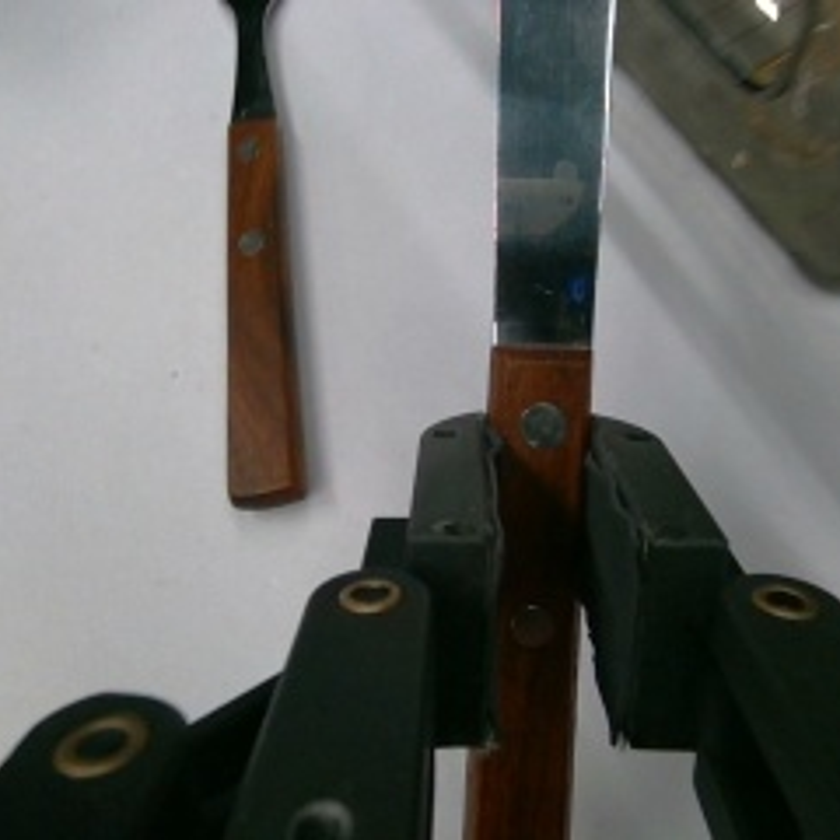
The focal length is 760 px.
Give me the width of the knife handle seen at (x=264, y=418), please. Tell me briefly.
My estimate is 14 mm.
